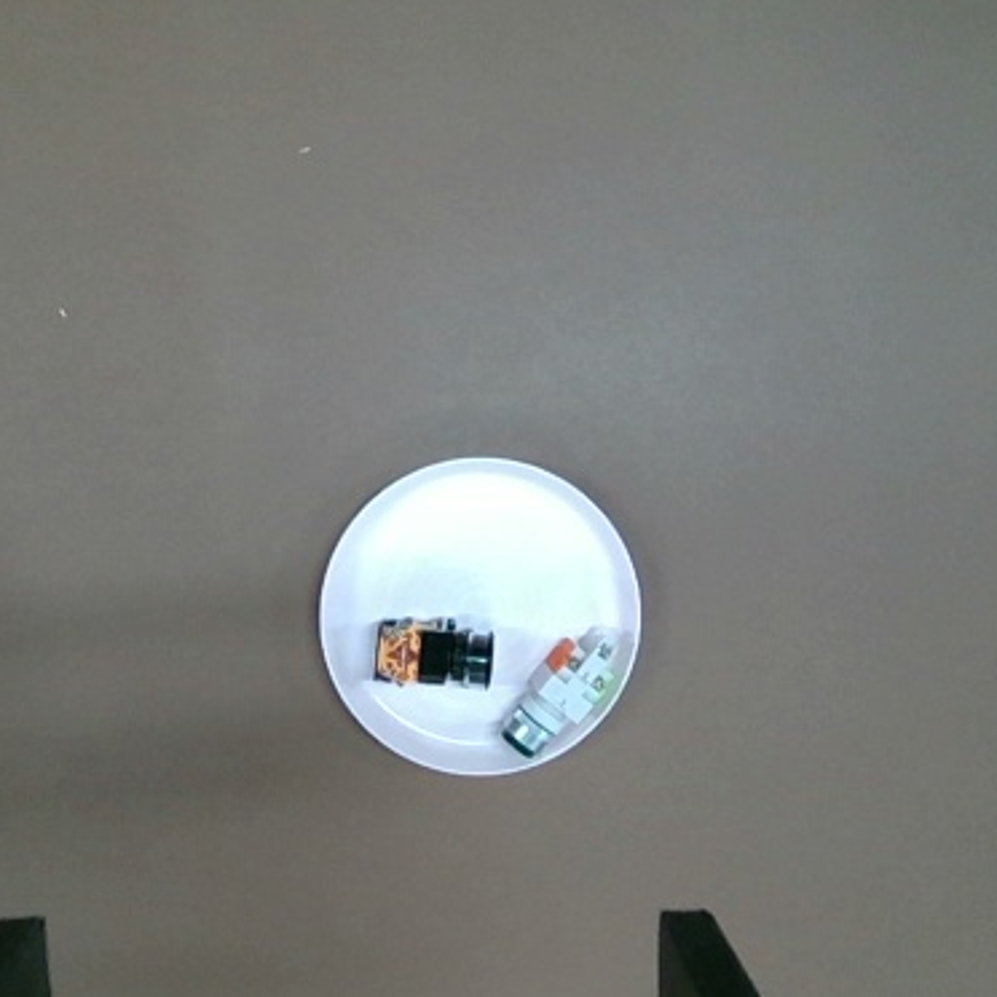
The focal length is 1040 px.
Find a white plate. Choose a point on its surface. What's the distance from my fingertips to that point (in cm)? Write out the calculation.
Where the fingertips would meet: at (353, 934), depth ≈ 16.4 cm
White plate: at (497, 545), depth ≈ 60.6 cm
Ahead = object depth − fingertip depth = 60.6 − 16.4 = 44.2 cm
Right of the fingertips ≈ 5.5 cm
Down from the fingertips ≈ -6.6 cm
Straight-line distance = √(ahead² + right² + down²) = √(44.2² + 5.5² + (-6.6)²) = 45.0 cm
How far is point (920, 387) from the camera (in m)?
0.60
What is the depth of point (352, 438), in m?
0.60
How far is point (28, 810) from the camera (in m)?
0.62
